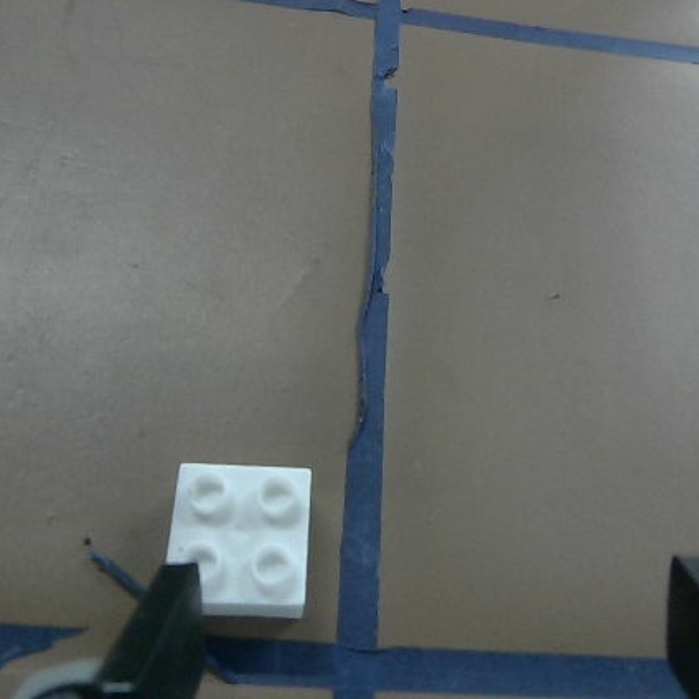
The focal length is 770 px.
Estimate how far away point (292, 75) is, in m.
0.28
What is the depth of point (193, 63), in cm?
28.0
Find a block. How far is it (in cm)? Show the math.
Location: (241, 516)
Endpoints: (234, 615), (241, 465)
Size in the image = sqrt((241 - 234)^2 + (615 - 465)^2) = 150 px
True size ≈ 3.3 cm
Depth = focal length * true size / size in the image = 770 * 3.3 / 150 = 16.9 cm
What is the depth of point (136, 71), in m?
0.27
